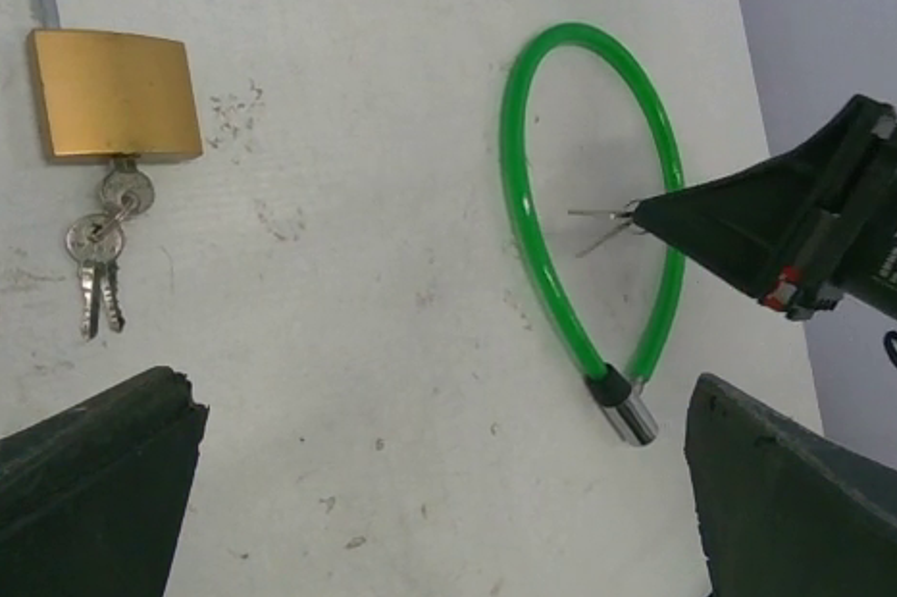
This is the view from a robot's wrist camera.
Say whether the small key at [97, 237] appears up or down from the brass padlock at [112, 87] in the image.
down
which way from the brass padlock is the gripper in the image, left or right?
right
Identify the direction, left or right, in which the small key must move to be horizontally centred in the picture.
right
